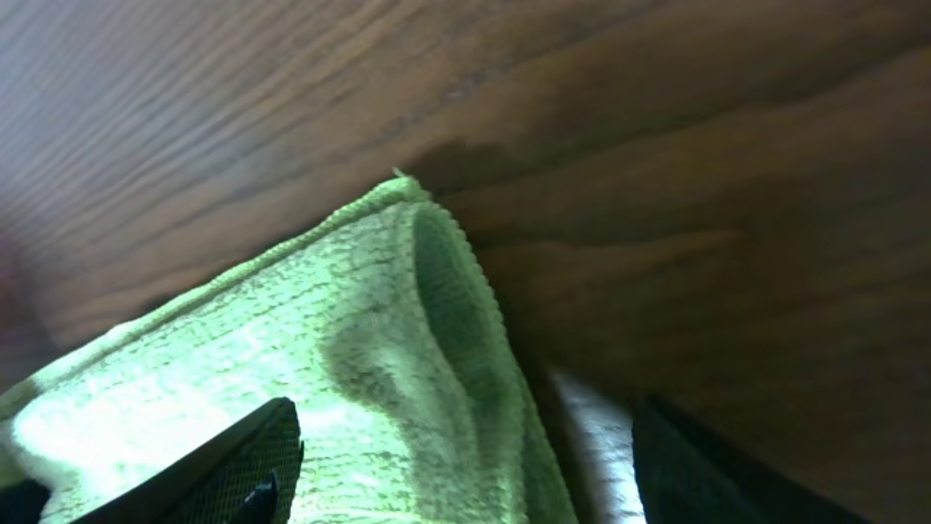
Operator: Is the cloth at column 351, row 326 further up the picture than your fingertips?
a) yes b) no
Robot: a)
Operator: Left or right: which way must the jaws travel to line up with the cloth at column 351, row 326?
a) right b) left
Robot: b)
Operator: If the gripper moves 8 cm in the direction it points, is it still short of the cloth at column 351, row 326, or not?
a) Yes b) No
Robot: b)
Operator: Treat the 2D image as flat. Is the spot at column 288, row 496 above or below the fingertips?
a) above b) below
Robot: b)
